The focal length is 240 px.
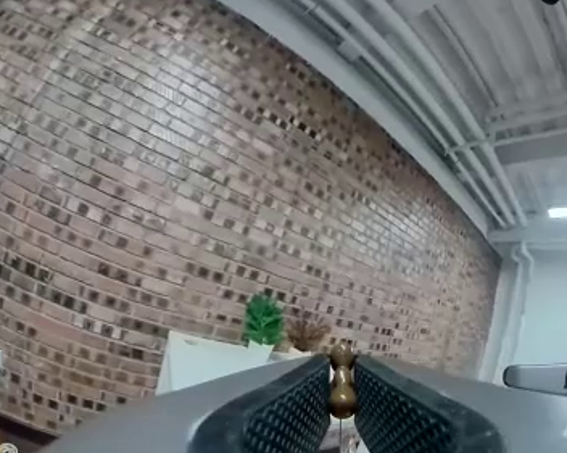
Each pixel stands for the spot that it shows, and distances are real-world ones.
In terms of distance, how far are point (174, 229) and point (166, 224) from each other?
0.04m

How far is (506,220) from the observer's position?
2196 millimetres

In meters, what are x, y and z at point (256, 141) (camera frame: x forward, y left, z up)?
(1.218, 0.141, 0.428)

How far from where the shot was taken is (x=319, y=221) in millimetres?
1356

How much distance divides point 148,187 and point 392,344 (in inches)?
71.85

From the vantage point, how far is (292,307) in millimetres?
1255

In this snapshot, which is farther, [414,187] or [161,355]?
[414,187]

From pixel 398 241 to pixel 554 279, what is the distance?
2674 millimetres

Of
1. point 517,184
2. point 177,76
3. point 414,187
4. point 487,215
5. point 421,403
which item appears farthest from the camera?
point 487,215

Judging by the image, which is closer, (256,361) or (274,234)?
(256,361)

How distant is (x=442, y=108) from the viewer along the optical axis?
136.8cm

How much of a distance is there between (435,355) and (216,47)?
2931 millimetres

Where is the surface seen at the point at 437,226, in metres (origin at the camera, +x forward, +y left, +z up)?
(1.903, -1.370, 0.015)

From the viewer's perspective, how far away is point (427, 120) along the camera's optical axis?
59.29 inches

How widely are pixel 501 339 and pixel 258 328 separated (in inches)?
142.48

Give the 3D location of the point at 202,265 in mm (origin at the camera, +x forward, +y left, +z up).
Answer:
(1082, 364, -168)

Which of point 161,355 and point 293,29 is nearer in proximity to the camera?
point 161,355

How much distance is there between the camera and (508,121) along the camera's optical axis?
4.206ft

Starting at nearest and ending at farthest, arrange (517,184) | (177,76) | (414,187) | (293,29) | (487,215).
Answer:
(177,76) < (293,29) < (414,187) < (517,184) < (487,215)

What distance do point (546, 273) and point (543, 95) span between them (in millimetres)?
2421

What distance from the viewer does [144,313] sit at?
0.96 meters

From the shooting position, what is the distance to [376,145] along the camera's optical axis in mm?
1582

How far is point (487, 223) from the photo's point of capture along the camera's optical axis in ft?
8.15
